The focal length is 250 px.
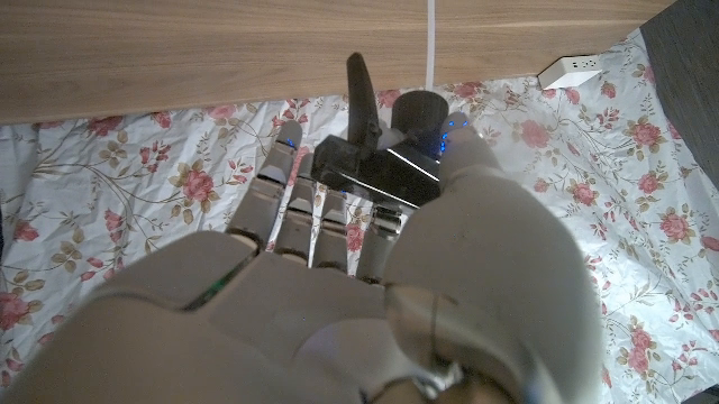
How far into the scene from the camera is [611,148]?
0.726 meters

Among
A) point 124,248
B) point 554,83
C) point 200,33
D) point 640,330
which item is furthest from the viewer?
point 554,83

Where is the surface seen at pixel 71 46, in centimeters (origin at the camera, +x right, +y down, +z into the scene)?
(-38.1, -19.8, 32.8)

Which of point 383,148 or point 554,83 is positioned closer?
point 383,148

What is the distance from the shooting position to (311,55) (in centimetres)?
44.4

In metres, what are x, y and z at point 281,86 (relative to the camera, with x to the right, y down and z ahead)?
(-0.164, -0.228, 0.500)

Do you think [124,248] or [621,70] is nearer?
[124,248]

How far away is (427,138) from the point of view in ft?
0.456

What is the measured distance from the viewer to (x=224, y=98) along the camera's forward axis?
490 mm

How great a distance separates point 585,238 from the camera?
584 millimetres

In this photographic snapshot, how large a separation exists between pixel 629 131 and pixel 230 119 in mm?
1052

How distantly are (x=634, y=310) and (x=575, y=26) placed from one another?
0.622m

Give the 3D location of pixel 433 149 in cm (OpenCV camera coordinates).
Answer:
(3.8, -3.1, 13.9)

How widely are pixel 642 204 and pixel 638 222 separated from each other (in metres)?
0.067

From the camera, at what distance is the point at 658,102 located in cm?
69.8

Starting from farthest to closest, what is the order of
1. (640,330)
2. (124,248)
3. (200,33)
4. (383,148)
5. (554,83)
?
(554,83)
(640,330)
(124,248)
(200,33)
(383,148)

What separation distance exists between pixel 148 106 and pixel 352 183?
20.82 inches

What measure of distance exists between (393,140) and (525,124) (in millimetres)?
662

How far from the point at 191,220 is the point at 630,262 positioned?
3.173ft

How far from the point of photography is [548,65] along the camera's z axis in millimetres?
694

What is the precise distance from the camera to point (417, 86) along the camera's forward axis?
2.043 feet

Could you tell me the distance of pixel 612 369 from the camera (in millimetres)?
574

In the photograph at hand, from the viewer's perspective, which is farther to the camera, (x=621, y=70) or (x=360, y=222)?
(x=621, y=70)
